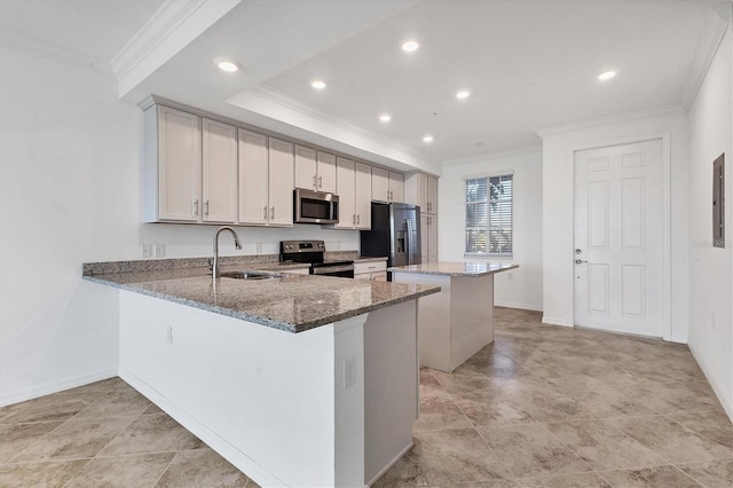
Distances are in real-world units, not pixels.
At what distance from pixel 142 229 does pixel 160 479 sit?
2.18m

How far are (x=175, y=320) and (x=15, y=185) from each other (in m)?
1.66

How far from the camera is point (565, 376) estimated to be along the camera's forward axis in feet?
9.37

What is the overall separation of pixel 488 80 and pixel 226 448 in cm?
347

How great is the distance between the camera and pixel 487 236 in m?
6.05

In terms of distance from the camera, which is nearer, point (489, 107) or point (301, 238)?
point (489, 107)

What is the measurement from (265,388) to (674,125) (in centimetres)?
491

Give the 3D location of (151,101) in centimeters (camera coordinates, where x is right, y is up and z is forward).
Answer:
(-182, 121, 288)

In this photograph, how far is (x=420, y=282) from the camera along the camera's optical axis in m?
3.21

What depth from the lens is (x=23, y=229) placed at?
249cm

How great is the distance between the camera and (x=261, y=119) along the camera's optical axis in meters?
3.41

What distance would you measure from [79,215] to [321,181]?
8.09ft

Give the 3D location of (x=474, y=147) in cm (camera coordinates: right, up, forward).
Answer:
(174, 155, 544)

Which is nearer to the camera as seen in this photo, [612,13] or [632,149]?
[612,13]

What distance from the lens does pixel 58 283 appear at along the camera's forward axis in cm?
265

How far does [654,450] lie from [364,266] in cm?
350

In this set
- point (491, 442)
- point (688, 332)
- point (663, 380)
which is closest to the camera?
point (491, 442)

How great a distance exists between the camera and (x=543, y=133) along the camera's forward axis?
458 cm

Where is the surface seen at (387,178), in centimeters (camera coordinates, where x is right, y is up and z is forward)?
(35, 108, 559)

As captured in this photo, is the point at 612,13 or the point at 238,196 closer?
the point at 612,13

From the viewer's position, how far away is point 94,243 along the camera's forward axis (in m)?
2.82

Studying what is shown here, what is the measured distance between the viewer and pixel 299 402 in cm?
141

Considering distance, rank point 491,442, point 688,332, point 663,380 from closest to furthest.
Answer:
point 491,442
point 663,380
point 688,332
